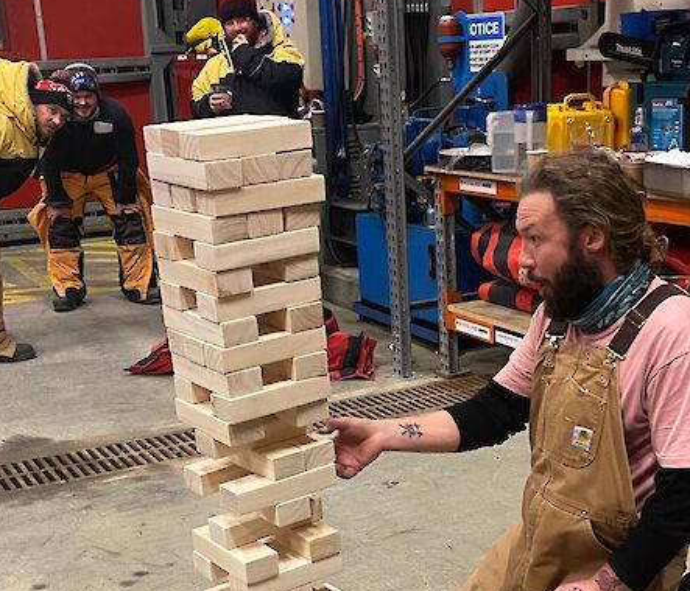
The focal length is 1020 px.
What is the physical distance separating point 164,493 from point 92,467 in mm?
434

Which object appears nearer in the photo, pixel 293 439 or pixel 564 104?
pixel 293 439

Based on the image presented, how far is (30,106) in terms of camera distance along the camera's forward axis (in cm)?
501

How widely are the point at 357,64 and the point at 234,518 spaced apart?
17.0 feet

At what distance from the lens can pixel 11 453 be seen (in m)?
4.10

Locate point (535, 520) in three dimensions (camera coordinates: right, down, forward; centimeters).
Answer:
(41, 48, 217)

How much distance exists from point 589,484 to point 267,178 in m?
0.90

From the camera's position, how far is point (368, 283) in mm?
5725

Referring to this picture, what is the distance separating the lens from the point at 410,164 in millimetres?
5355

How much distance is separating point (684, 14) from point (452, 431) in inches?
105

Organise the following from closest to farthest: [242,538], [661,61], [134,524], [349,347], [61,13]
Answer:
[242,538]
[134,524]
[661,61]
[349,347]
[61,13]

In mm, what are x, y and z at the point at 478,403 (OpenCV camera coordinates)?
(315, 255, 2391)

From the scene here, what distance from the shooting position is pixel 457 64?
599 cm

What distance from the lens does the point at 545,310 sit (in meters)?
2.18

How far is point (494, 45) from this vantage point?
18.7ft

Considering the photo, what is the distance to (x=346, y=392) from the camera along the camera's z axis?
4.63 m

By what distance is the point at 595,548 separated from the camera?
81.9 inches

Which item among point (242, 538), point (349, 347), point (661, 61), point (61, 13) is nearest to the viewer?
point (242, 538)

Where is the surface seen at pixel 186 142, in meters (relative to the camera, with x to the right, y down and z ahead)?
(-0.28, -0.27, 1.80)

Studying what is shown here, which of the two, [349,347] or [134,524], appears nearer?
[134,524]

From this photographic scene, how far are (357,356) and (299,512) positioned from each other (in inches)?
115

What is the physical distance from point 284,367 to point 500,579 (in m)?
0.83

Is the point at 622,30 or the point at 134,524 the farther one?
the point at 622,30
